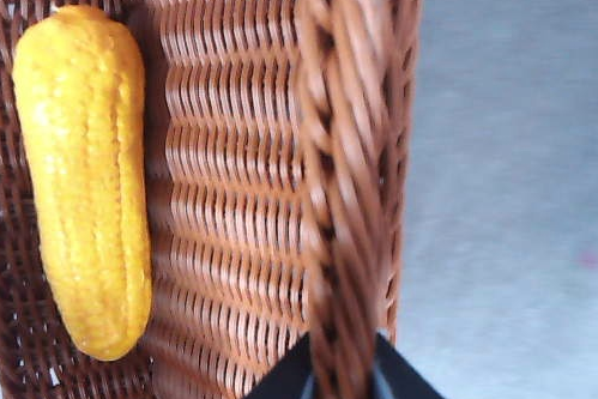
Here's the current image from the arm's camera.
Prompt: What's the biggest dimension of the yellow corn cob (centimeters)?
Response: 14.2 cm

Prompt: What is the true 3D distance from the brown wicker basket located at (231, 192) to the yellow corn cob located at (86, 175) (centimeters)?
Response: 6.0 cm

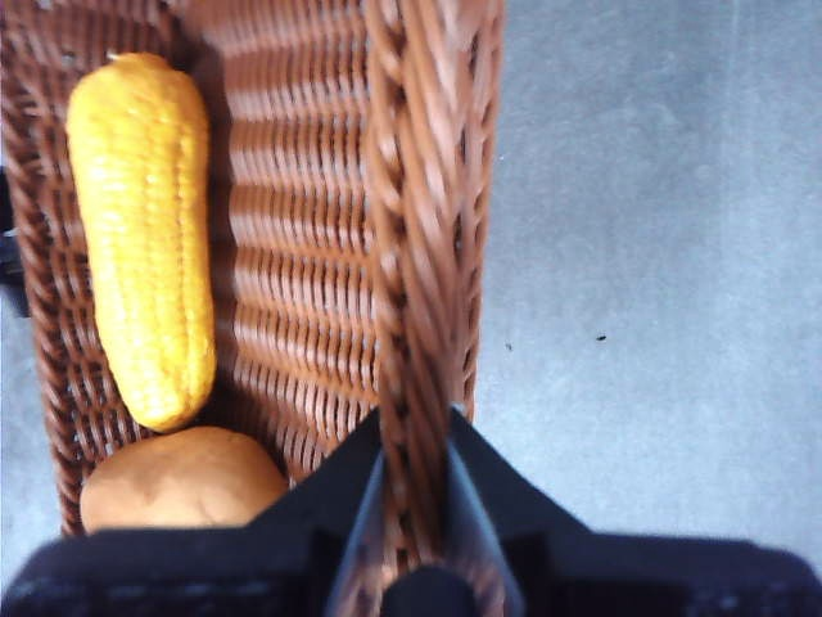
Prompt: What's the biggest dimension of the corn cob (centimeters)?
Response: 13.0 cm

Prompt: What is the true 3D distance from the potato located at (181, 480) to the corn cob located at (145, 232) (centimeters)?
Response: 8.3 cm

